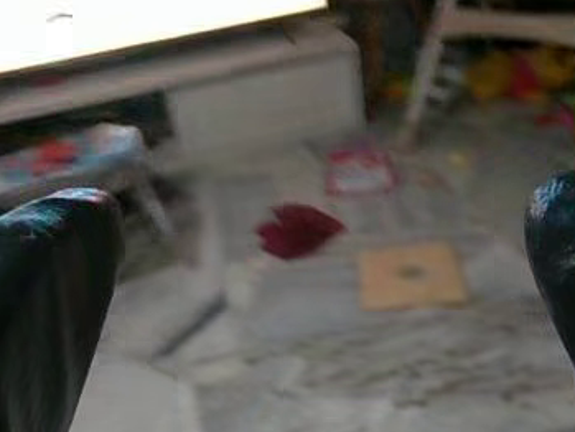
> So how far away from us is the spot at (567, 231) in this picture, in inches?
The depth is 3.6 in.
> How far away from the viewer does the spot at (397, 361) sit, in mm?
1219 mm or so.
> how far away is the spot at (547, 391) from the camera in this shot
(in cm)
Somewhere near 111.3 cm.
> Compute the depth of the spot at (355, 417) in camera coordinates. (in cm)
The spot at (355, 417) sits about 112.8 cm away.
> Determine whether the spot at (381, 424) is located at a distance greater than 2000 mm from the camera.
No.
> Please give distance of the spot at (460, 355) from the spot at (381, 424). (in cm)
~21.0 cm
